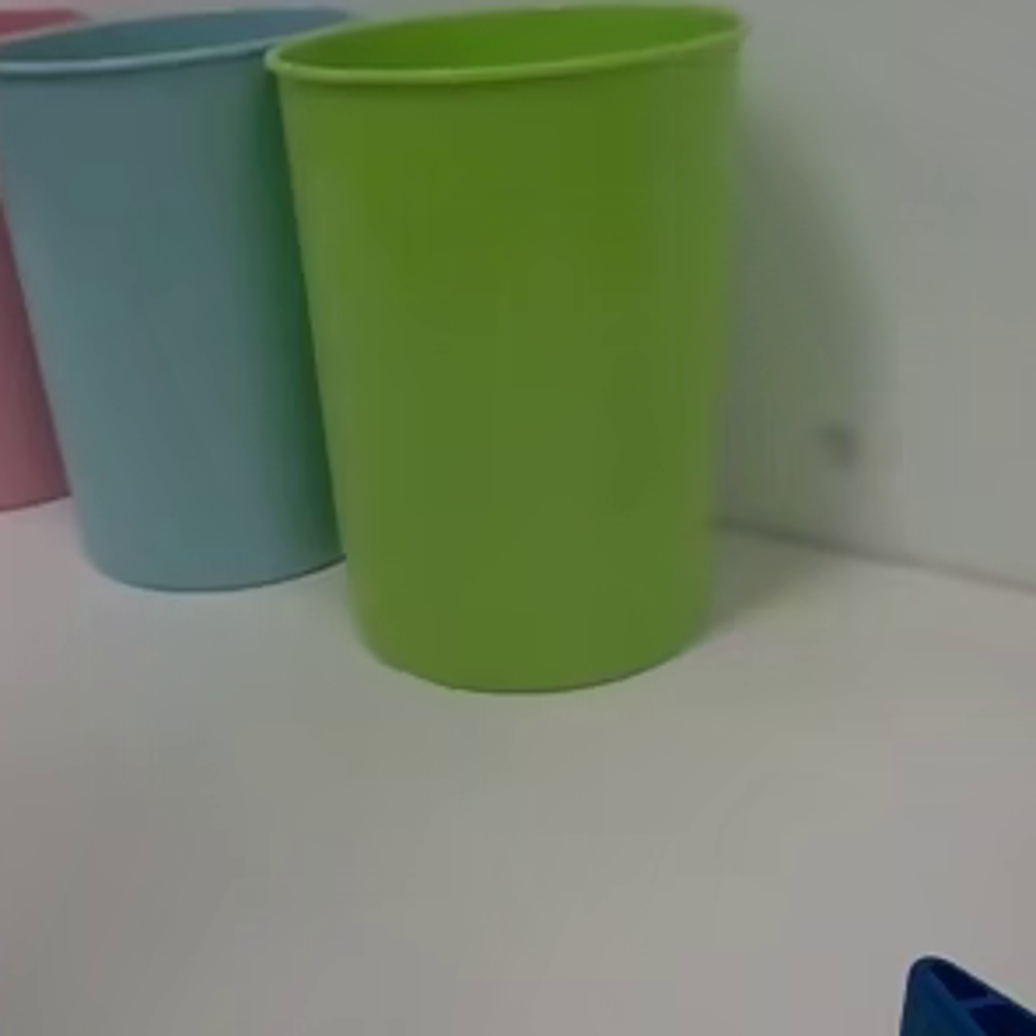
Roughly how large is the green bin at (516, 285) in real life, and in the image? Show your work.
Real span ~ 26.7 cm
Edge pixels: (503, 12), (550, 689)
Apparent span = sqrt((550 - 503)**2 + (689 - 12)**2) = 679 px
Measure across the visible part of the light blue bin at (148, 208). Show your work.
Real span ~ 25.9 cm
Edge pixels: (154, 19), (154, 586)
Apparent span = 586 - 19 = 567 px
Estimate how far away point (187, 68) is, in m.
0.497
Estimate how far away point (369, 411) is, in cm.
48.7
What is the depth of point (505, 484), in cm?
47.6
